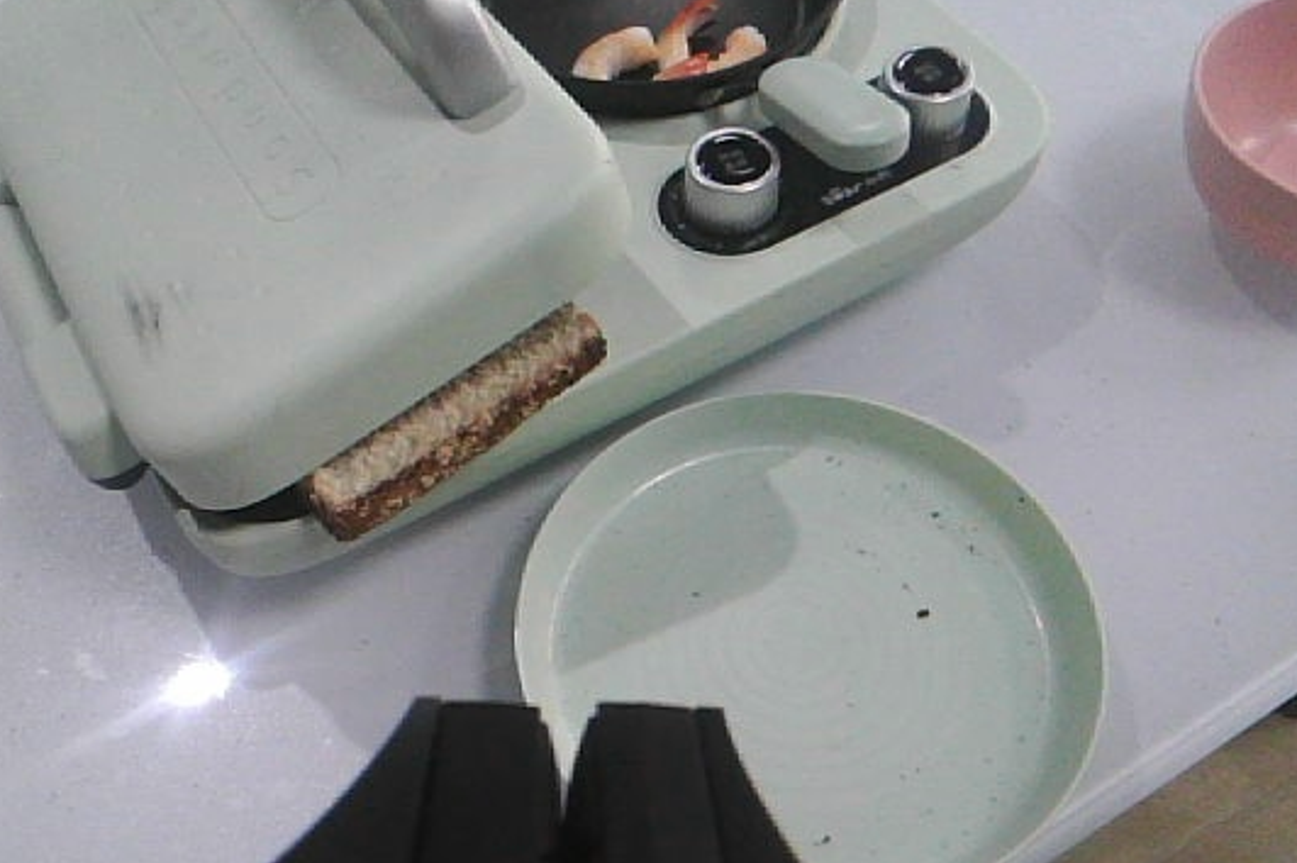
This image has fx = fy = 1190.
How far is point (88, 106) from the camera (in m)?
0.41
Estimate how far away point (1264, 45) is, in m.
0.50
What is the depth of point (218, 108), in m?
0.39
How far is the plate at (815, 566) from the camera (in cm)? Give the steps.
True size: about 18.4 cm
Edge pixels: (561, 495), (1082, 771)
Size in the image = sqrt((1082 - 561)^2 + (771 - 495)^2) = 590 px
Depth = focal length * true size / size in the image = 1190 * 18.4 / 590 = 37.1 cm
